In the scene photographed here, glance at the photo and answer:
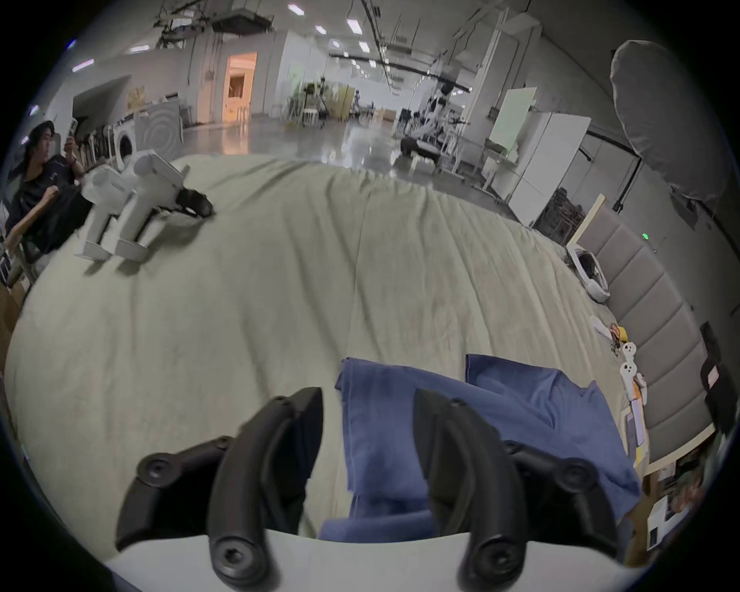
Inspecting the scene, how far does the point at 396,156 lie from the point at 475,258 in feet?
11.814

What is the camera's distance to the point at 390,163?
2849 mm

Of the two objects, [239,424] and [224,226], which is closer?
[239,424]

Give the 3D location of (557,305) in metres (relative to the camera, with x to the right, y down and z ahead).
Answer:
(0.483, 0.022, 0.428)

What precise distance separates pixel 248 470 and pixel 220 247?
1.138ft

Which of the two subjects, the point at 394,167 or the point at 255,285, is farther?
the point at 394,167

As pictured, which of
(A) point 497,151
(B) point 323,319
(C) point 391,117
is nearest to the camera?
(B) point 323,319

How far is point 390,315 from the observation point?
28.1cm

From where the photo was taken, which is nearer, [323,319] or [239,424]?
[239,424]

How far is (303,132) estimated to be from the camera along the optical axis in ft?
11.691

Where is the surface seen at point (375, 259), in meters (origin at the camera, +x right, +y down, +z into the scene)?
(0.010, -0.061, 0.351)

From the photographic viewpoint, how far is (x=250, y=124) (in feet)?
12.237

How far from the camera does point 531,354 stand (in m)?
0.298

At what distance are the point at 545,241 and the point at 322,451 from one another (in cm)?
109.3

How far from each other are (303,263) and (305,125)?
545.0cm

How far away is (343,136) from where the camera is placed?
3.717 metres

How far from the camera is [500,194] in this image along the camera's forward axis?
300.3 cm

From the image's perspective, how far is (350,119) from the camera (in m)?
4.909

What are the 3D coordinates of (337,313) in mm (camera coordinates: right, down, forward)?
(-40, 20, 263)

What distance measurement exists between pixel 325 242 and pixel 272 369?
22.7 cm

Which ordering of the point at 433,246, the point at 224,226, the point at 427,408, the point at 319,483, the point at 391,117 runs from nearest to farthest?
the point at 427,408
the point at 319,483
the point at 224,226
the point at 433,246
the point at 391,117

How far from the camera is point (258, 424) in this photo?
6.3 centimetres

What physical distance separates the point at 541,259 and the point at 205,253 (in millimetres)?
891
